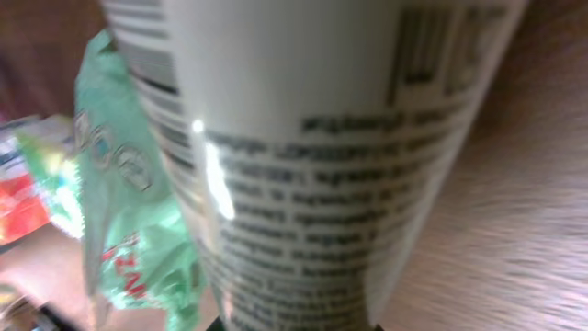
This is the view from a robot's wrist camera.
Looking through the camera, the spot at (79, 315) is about 44 cm away.
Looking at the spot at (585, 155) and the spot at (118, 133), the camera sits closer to the spot at (585, 155).
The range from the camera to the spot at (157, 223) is 10 cm.
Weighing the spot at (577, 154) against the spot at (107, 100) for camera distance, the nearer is the spot at (577, 154).
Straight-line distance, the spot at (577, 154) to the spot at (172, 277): 13 cm.
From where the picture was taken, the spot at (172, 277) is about 11 cm away.
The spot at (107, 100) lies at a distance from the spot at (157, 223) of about 4 cm.
